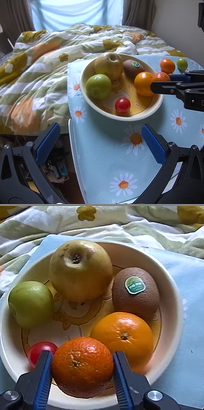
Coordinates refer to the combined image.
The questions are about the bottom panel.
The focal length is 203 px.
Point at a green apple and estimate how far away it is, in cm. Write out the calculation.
Position in the image: (31, 304)
Edge pixels: (21, 282), (41, 324)
Apparent span = √((41 − 21)² + (324 − 282)²) = 47 px
True span ≈ 5.1 cm
Depth = focal length × true span ÷ apparent span = 203 × 5.1 ÷ 47 = 22.0 cm
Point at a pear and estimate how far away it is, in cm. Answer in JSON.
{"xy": [80, 269], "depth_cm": 20.0}
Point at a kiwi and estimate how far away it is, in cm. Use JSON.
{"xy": [135, 291], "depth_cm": 19.1}
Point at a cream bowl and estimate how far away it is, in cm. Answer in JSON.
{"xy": [174, 292], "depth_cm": 18.9}
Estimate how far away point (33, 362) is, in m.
0.19
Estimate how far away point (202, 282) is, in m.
0.23
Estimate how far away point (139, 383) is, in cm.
8.8
